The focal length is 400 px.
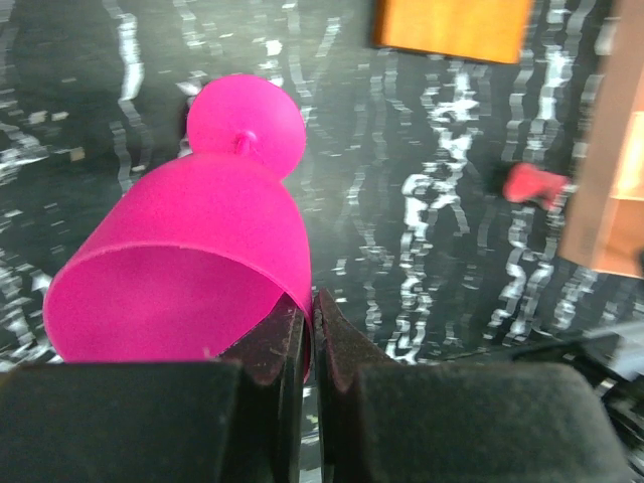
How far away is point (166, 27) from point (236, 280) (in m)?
0.17

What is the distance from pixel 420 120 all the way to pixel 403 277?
0.482ft

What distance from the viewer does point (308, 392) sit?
15.89 inches

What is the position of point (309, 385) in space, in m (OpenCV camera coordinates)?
(-0.005, 0.145, 0.402)

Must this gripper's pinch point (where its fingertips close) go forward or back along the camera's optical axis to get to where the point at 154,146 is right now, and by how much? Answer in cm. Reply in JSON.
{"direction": "forward", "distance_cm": 11.6}

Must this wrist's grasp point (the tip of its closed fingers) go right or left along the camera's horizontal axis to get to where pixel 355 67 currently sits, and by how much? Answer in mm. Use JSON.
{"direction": "right", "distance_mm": 32}

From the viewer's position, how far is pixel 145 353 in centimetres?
14.6

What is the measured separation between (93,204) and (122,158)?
0.125ft

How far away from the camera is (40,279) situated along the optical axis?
273mm

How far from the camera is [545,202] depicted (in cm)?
38.6

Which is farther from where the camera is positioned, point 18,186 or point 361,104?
point 361,104

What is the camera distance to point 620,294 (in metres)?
0.53

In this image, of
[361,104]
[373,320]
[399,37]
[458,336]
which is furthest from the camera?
[458,336]

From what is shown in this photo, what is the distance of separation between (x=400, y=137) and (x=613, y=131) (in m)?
0.22

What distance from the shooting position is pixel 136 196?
120mm

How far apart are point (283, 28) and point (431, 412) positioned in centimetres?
28.5

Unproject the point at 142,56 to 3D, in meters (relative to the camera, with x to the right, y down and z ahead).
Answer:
(-0.108, -0.117, 0.244)

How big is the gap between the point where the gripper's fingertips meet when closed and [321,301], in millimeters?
29

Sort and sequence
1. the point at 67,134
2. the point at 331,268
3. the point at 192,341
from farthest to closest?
the point at 331,268, the point at 67,134, the point at 192,341

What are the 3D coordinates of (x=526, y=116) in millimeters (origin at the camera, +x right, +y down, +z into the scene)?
(196, -118, 361)

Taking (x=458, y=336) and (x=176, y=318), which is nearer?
(x=176, y=318)

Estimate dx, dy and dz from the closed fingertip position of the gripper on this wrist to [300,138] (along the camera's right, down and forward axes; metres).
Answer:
(-0.007, -0.086, 0.100)

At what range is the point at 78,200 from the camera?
10.34 inches

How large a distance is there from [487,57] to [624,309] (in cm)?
44.9

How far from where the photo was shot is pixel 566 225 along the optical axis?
1.429 ft

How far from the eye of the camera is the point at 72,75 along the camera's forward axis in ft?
0.77

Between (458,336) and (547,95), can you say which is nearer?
(547,95)
